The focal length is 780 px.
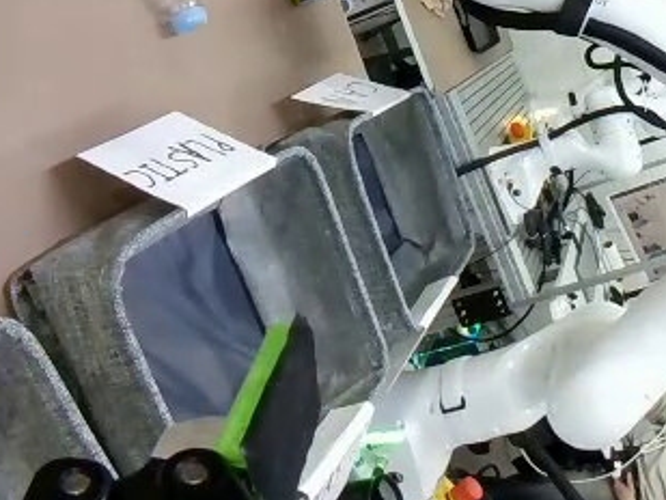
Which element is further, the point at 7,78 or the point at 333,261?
the point at 333,261

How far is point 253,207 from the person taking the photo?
691mm

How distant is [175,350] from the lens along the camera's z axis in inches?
23.31

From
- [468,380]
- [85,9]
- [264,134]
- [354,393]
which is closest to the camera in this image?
[85,9]

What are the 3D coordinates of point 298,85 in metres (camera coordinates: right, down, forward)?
(-0.042, -0.188, 0.887)

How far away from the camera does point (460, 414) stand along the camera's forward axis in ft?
3.159

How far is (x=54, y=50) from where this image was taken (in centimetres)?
55.8

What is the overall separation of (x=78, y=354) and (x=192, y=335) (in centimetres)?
16.4

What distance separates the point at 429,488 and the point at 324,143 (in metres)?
0.547

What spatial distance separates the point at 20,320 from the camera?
475 mm

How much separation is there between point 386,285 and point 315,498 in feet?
0.826

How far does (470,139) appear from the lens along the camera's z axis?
2.089 meters

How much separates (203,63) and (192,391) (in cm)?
31.4

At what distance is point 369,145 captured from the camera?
38.86 inches

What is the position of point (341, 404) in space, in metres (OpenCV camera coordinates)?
(0.005, 0.133, 0.670)

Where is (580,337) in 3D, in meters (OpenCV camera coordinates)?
(0.293, 0.109, 0.902)

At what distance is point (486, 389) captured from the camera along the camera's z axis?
950 millimetres

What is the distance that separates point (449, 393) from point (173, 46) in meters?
0.543

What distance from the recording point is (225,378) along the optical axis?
63.6cm

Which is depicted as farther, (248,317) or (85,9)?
(248,317)

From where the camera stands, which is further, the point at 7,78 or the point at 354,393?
the point at 354,393

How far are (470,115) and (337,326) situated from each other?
1575 mm

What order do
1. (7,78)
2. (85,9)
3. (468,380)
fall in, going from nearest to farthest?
(7,78) → (85,9) → (468,380)
